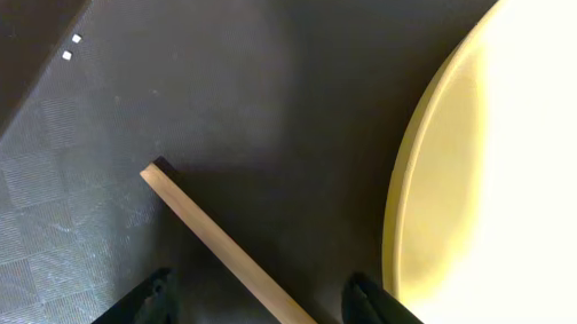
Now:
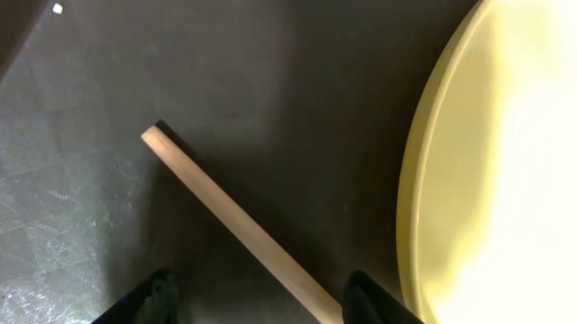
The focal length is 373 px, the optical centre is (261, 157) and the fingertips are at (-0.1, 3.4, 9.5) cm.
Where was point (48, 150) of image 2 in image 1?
[53, 185]
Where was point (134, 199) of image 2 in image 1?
[132, 232]
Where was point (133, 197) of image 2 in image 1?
[131, 229]
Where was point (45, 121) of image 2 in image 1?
[51, 158]
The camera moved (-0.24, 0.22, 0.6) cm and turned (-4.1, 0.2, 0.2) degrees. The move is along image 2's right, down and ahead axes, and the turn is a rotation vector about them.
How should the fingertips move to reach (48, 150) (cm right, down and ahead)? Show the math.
Match in image 1: (53, 185)
Lens distortion: small
With the camera's turn undone = (53, 185) rotated by (4.1, -0.2, -0.2) degrees = (52, 159)
Shift in y = 159 − 150 = 9 px, too small to triangulate
Estimated depth ≈ 8.8 cm
Right of the camera = (x − centre x) × depth / focal length = (48 − 261) × 8.8 / 373 = -5.0 cm
Down from the camera = (y − centre y) × depth / focal length = (150 − 157) × 8.8 / 373 = -0.2 cm
From the fingertips = (right, down, depth) − fingertips = (-5.0, -0.2, 8.8) − (-0.1, 3.4, 9.5) = (-4.9, -3.6, -0.7) cm
Would closing now pinch that exact spot? no
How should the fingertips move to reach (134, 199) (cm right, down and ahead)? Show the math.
Match in image 1: (132, 232)
Lens distortion: small
With the camera's turn undone = (132, 232) rotated by (4.1, -0.2, -0.2) degrees = (132, 205)
Shift in y = 205 − 199 = 6 px, too small to triangulate
Estimated depth ≈ 9.4 cm
Right of the camera = (x − centre x) × depth / focal length = (134 − 261) × 9.4 / 373 = -3.2 cm
Down from the camera = (y − centre y) × depth / focal length = (199 − 157) × 9.4 / 373 = 1.1 cm
From the fingertips = (right, down, depth) − fingertips = (-3.2, 1.1, 9.4) − (-0.1, 3.4, 9.5) = (-3.1, -2.3, -0.1) cm
Would closing now pinch that exact spot? no
